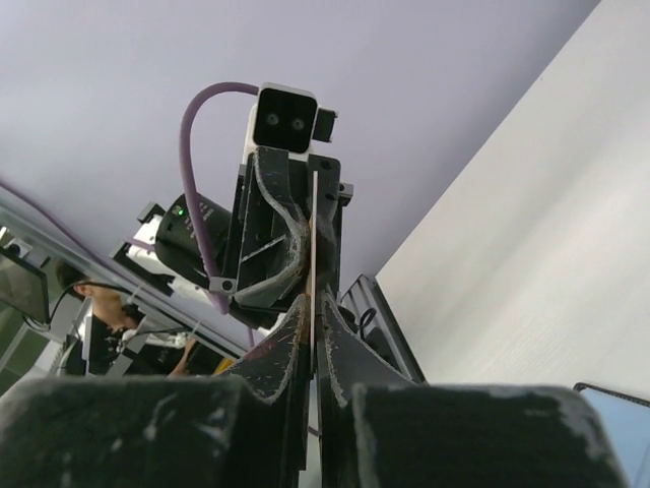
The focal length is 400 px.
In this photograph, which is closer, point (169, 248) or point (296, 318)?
point (296, 318)

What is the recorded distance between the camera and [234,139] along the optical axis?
73.4cm

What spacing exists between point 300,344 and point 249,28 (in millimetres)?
721

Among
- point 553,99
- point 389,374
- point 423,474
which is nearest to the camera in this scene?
point 423,474

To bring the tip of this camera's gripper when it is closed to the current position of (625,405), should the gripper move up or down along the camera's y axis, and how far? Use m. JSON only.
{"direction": "down", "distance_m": 0.092}

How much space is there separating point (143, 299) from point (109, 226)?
0.158 meters

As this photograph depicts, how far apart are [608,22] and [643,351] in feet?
1.849

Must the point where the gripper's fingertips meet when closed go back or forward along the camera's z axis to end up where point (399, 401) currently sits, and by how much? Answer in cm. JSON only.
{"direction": "back", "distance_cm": 11.6}

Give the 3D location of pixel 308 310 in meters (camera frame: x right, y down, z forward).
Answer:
(-0.005, 0.019, 0.123)

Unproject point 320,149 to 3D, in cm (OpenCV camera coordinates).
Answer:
(-0.9, -18.8, 76.8)

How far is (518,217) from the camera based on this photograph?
1.681 feet

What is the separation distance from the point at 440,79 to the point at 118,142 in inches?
23.94

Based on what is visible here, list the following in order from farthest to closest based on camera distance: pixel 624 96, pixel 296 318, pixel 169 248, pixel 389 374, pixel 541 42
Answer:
pixel 541 42 > pixel 624 96 > pixel 169 248 > pixel 296 318 > pixel 389 374

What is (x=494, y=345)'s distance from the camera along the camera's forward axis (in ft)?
1.378

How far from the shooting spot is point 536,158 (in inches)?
21.81

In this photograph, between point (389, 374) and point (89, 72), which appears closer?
point (389, 374)

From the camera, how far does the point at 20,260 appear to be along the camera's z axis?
2.250ft

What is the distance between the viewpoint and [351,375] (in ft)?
0.250

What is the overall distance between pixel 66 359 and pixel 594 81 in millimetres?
898

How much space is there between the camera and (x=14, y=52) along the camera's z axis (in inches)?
26.31

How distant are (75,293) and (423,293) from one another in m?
0.681

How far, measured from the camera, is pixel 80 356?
0.644 metres

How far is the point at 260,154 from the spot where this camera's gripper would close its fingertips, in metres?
0.129

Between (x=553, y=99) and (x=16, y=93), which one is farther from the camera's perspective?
(x=16, y=93)

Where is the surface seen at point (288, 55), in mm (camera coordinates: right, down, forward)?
(-65, -345, 712)

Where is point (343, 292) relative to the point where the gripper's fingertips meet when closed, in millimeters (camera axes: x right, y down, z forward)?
(44, 76, 709)

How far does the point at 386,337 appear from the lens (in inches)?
23.75
